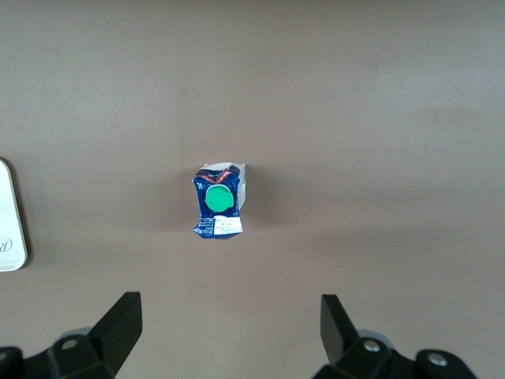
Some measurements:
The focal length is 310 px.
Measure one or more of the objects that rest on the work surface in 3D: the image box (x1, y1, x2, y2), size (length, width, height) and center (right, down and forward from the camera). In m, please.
- blue and white packet: [193, 162, 245, 239]; [0.083, 0.061, 0.192]; [-0.042, 0.002, 0.466] m

